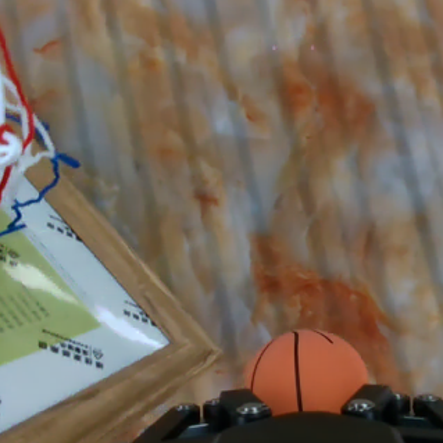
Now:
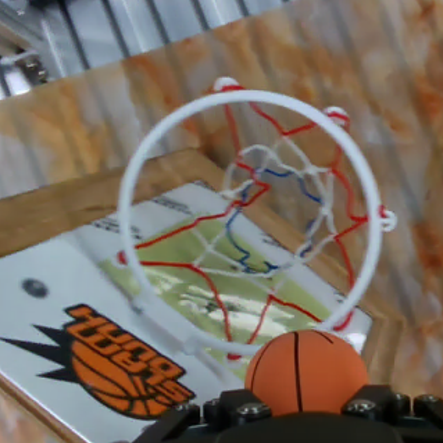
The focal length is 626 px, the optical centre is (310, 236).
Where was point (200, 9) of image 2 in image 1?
out of view
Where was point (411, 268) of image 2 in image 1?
[243, 289]
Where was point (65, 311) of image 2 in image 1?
out of view
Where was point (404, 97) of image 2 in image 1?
[268, 84]
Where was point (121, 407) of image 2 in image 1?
out of view
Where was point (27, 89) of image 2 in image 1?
out of view
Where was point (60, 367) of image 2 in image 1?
out of view
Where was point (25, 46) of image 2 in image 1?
out of view
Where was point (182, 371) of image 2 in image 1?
out of view
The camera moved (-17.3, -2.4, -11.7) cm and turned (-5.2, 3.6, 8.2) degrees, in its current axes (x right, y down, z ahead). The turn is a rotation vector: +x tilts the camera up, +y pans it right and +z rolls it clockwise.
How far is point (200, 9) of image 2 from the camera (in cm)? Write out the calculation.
Same point in image 1: out of view, so can't triangulate
Estimated depth ≈ 60.4 cm
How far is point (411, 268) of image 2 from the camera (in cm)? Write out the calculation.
Same point in image 1: (243, 289)
Lens distortion: small
Without the rotation = (243, 289) rotated by (5.2, -3.6, -8.2) degrees = (208, 244)
Shift in x = 208 − 411 = -203 px
Pixels from centre = 208 − 310 = -102 px
Depth = (focal length × move right − pixels from centre × move ahead) / shift = (626 × (-17.3) − (-102) × (-11.7)) / (-203) = (-10829.8 − 1193.4) / (-203) = -12023.2 / (-203) = 59.2 cm
